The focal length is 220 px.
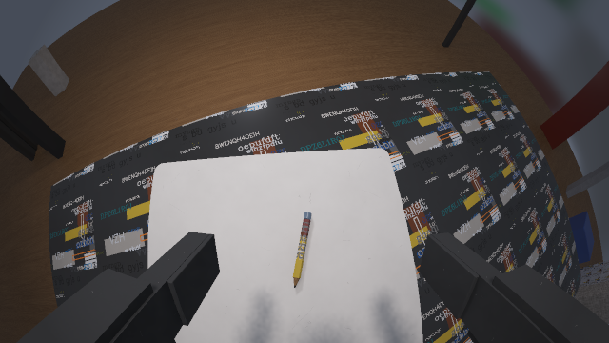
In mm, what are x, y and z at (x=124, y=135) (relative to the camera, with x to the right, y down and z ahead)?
(-1099, -218, 1021)

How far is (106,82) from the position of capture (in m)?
1.20

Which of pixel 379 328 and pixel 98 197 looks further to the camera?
pixel 98 197

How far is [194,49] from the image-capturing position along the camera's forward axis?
1366 millimetres

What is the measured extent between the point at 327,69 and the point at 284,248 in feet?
4.40

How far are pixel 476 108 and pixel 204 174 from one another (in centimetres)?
64.3

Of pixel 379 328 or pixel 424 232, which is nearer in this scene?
pixel 379 328

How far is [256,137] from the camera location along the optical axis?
1.114 ft

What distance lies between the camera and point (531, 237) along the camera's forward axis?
308 mm

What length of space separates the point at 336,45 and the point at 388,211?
1.56 meters

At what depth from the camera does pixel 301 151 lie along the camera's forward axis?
13.22 inches

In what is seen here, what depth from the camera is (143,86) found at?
1187mm

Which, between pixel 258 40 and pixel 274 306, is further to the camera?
pixel 258 40

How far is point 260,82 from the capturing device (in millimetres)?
1248

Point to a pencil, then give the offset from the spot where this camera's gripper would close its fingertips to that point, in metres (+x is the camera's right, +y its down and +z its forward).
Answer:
(302, 248), offset (-0.012, 0.055, 0.170)

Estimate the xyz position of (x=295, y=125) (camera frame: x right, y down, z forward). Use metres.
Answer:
(-0.015, -0.075, 0.356)

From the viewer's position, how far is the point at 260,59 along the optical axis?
4.398 feet

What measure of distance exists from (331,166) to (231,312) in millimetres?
252
